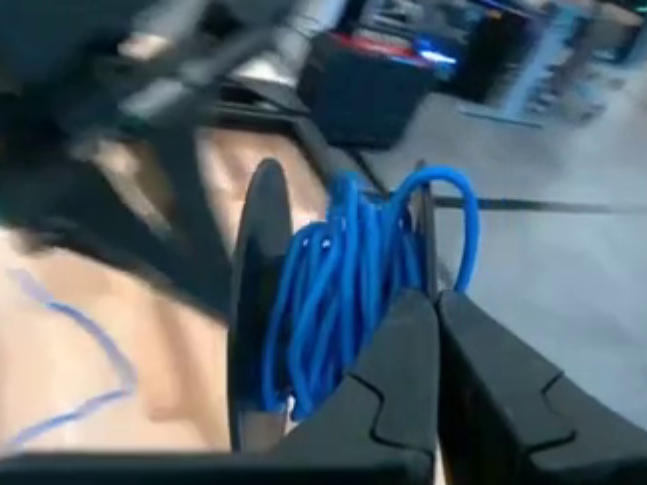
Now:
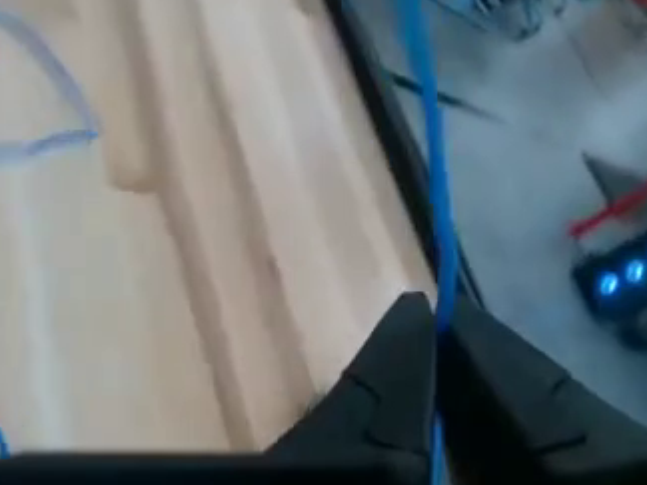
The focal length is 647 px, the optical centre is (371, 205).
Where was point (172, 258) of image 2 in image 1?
hidden
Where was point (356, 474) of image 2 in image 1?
on the gripper
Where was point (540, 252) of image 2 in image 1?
out of view
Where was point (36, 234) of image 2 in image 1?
hidden
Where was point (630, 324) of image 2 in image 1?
out of view
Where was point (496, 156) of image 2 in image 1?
[596, 243]
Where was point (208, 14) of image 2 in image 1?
hidden
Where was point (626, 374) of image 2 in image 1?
out of view
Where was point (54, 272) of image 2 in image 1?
out of view
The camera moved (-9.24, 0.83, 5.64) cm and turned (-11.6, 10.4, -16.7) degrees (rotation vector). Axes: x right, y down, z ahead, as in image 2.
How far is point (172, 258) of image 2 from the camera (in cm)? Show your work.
Same point in image 1: hidden, so can't triangulate
Estimated depth ≈ 29.9 cm
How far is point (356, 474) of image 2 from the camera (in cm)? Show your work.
Same point in image 1: it moves with the camera, so can't triangulate
Estimated depth ≈ 3.4 cm
